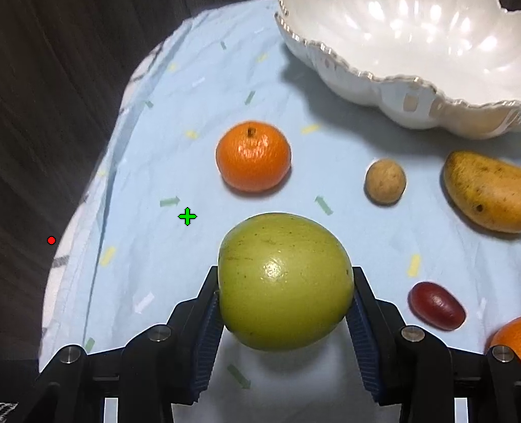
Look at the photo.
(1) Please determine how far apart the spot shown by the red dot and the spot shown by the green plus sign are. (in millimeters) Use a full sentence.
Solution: distance from the spot shown by the red dot to the spot shown by the green plus sign is roughly 646 millimeters
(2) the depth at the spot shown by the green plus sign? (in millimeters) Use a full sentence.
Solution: From the lens, the spot shown by the green plus sign is about 199 millimeters away.
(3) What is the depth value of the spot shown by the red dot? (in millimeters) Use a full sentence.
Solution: The image puts the spot shown by the red dot at a depth of 643 millimeters.
